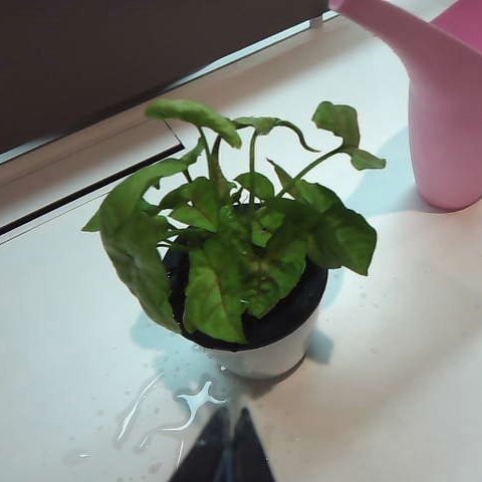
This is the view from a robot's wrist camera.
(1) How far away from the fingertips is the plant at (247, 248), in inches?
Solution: 7.1 inches
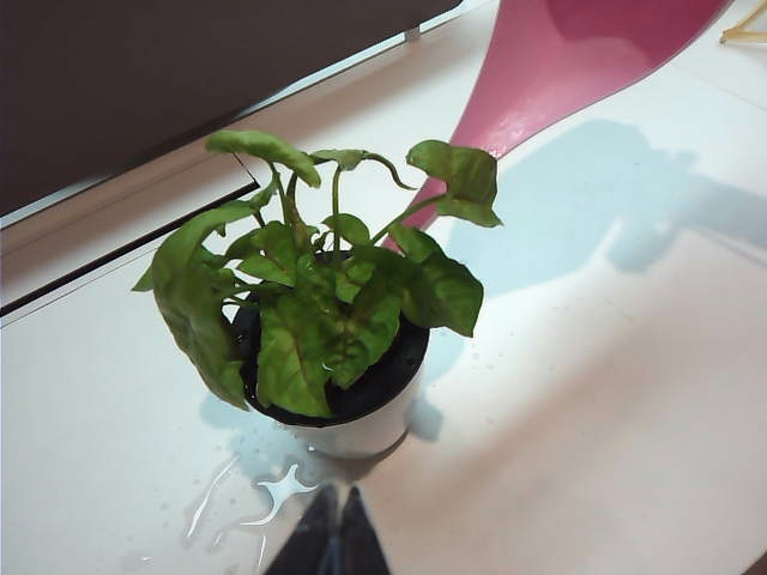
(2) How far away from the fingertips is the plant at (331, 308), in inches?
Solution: 7.1 inches
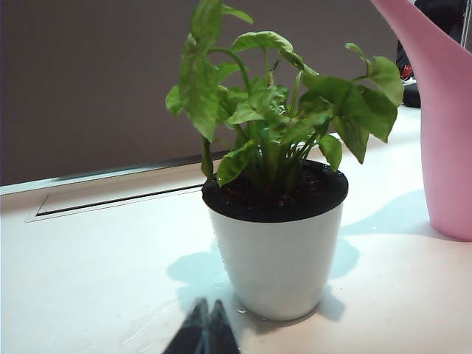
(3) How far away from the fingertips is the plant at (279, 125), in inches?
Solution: 6.4 inches
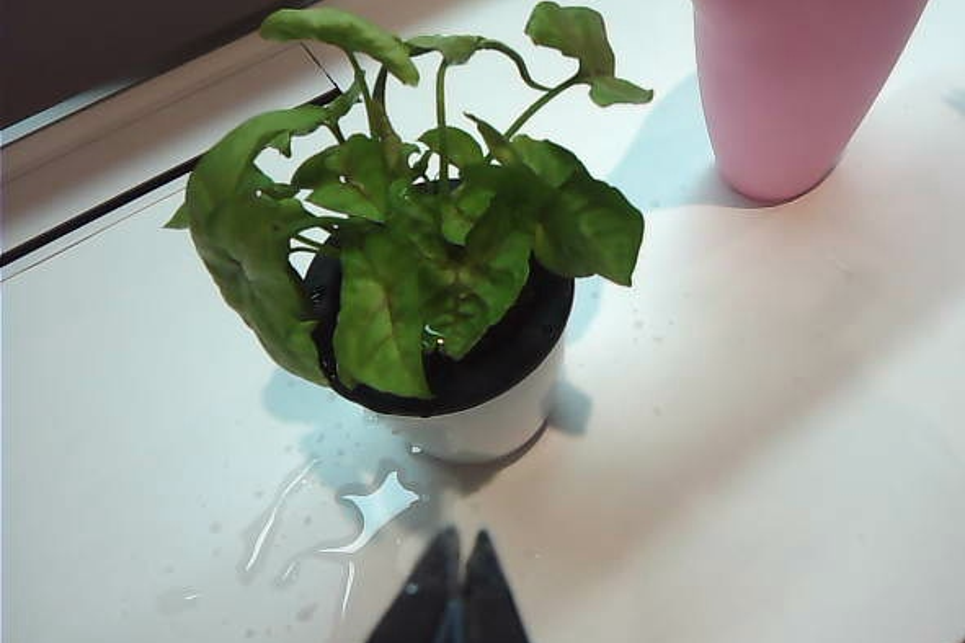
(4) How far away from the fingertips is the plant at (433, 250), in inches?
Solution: 7.2 inches
